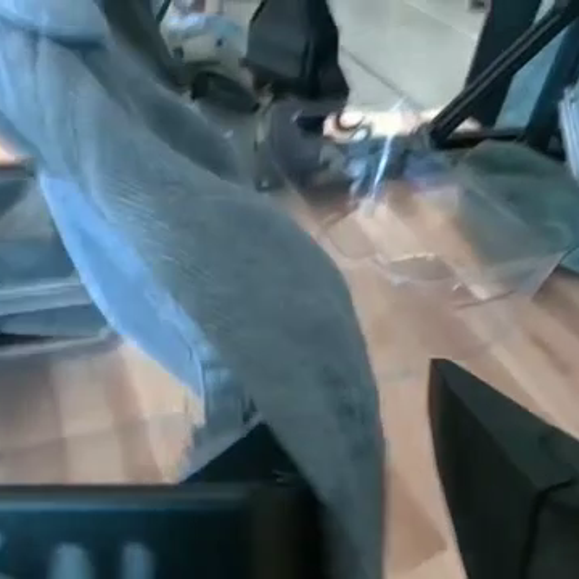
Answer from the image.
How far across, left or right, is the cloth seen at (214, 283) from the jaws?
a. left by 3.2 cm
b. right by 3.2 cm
a
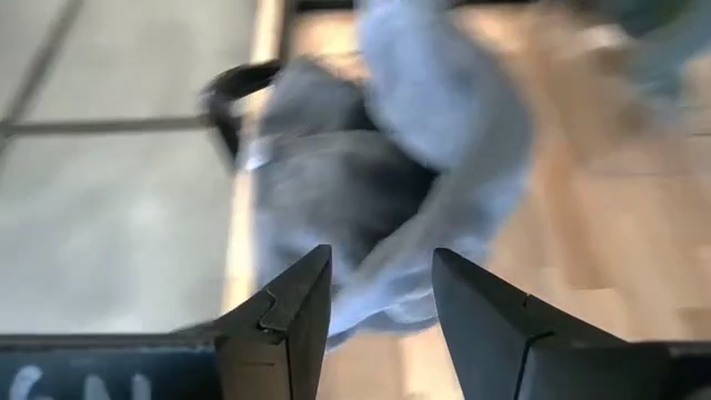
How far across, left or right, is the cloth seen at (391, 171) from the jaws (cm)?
right by 0.6 cm
